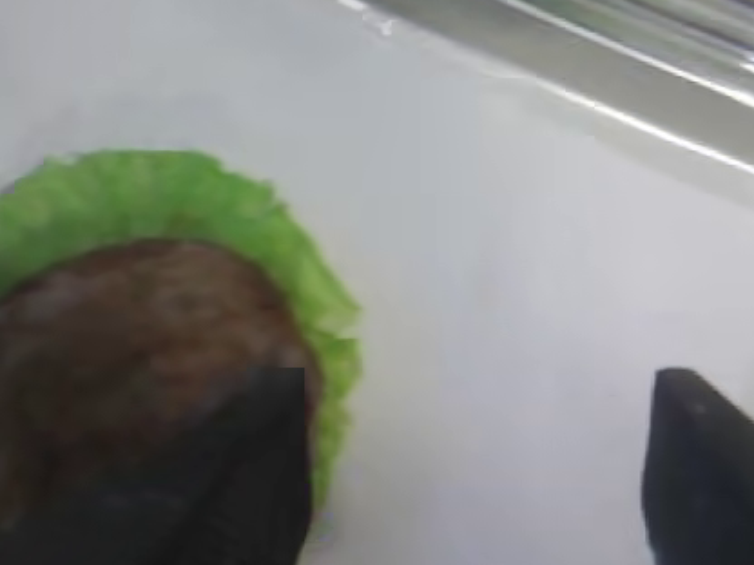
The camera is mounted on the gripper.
Q1. Measured only along the gripper's pointing direction, how far away from the fingertips is the brown patty at (102, 354)?
A1. About 76 mm.

Q2. Tell me whether the brown patty at (102, 354) is left or right of the end effector.
A2. Left.

